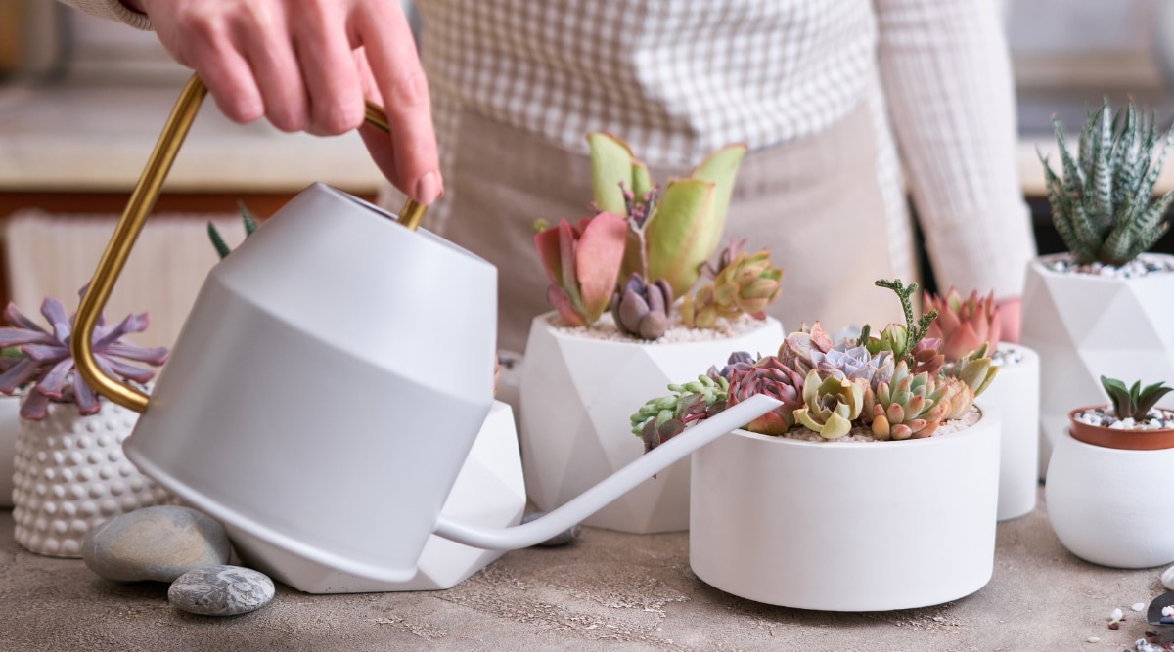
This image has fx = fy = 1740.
What's your best estimate of how long the smooth stone at (155, 544) is, in mm?
Answer:
About 75 mm.
Guess how far the smooth stone at (155, 544) is from the lens. Measure in mm.
Answer:
About 891 mm.
